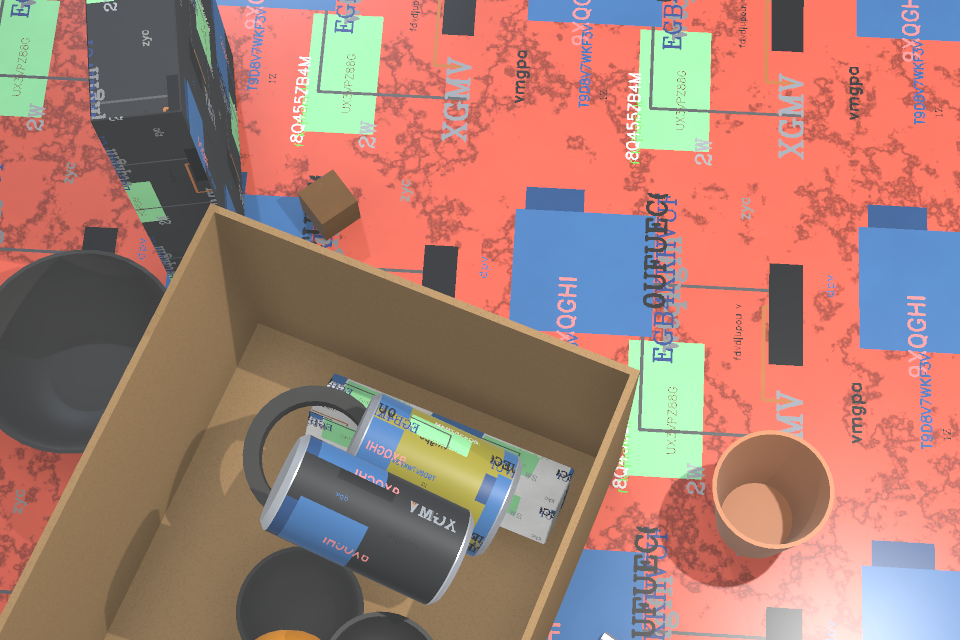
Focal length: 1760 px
distance to the cup seen at (771, 493) minus distance to the can seen at (368, 520) = 0.7 ft
distance between the point at (449, 605) and the can seen at (368, 520) = 0.7 ft
the block seen at (329, 204) distance to camera = 4.4 ft
sensor-to-bowl seen at (297, 595) distance = 4.2 ft
the point at (262, 618) z-depth = 4.1 ft
the point at (449, 605) depth (from camera) = 4.2 ft
camera-to-point at (512, 374) distance = 3.9 ft
which farther the point at (554, 351) or the point at (28, 259) = the point at (28, 259)
